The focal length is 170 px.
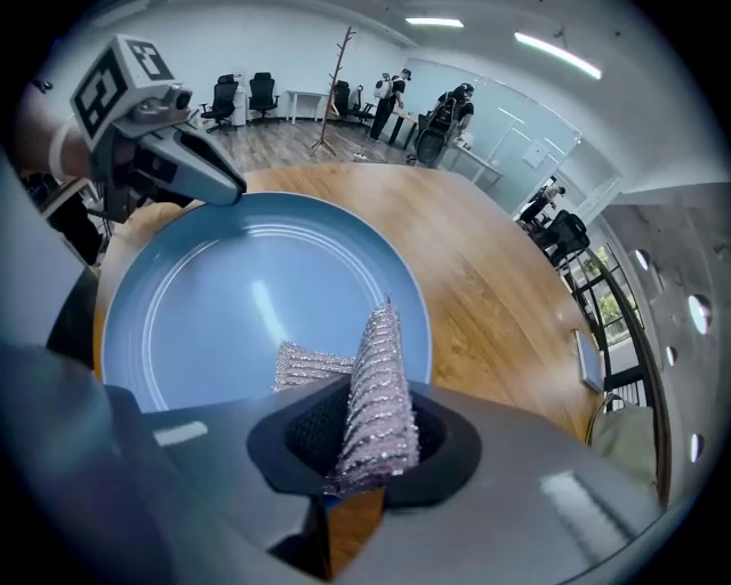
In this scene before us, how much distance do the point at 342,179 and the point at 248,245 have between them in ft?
0.679

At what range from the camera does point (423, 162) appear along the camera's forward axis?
1940mm

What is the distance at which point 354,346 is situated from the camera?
0.428 feet

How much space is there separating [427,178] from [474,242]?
0.241 m

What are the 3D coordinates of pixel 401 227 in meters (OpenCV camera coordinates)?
(0.052, -0.094, 0.236)

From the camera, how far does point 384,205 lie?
10.12 inches

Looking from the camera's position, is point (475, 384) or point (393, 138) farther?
point (393, 138)

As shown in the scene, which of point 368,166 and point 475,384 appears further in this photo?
point 368,166

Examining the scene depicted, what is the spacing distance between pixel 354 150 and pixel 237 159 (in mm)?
1827

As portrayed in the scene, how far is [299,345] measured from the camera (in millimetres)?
122

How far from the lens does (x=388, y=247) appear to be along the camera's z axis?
0.157m

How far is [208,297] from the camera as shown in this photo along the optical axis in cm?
11.6

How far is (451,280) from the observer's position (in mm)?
209

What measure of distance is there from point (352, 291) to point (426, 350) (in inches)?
3.12

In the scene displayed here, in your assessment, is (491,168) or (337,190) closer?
(337,190)

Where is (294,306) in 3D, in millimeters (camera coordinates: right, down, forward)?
(-59, 11, 137)

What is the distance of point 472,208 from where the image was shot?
38.4cm

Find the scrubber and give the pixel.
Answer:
(377, 390)

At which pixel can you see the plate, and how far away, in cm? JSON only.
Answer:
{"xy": [230, 298], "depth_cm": 12.3}
